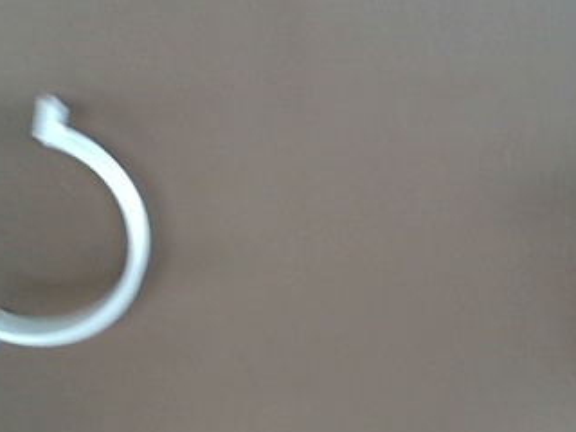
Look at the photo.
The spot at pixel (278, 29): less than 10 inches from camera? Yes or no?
no
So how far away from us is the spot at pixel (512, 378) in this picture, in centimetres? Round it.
~55 centimetres
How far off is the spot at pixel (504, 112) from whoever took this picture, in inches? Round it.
~19 inches
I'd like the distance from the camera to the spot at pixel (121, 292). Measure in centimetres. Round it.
~50 centimetres
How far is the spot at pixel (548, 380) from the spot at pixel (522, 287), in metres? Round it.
~0.09 metres
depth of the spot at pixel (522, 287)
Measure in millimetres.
~528 millimetres
